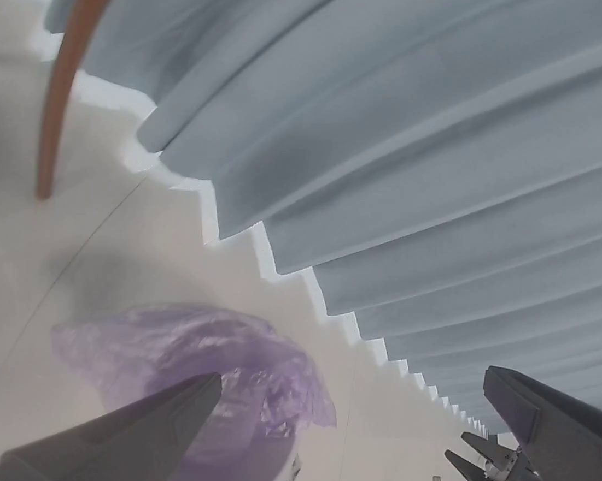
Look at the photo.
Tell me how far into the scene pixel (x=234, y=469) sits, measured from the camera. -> Close to 0.300 m.
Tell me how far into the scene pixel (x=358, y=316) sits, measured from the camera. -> Close to 0.861 m.
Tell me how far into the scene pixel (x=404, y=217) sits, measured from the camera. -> Close to 0.501 m.
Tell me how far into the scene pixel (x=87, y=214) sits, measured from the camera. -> Close to 0.434 m.
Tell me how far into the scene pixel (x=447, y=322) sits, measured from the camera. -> Close to 0.692 m.
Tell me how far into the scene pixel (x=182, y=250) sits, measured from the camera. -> Close to 0.561 m.
